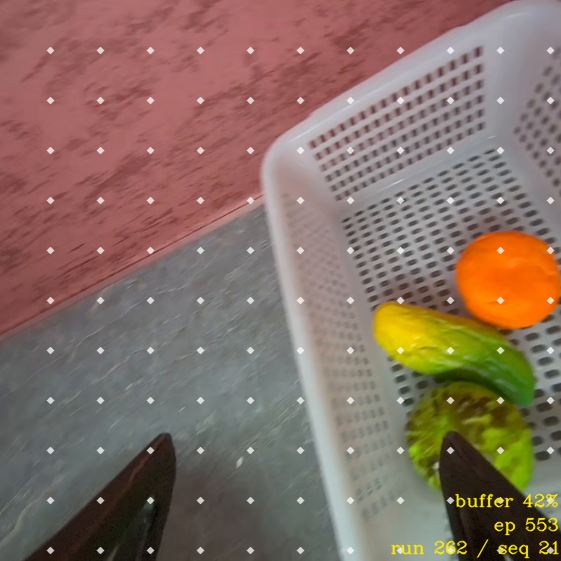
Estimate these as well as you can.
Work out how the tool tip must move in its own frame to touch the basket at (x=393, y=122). 85 mm right, 75 mm up and 271 mm forward to get there.
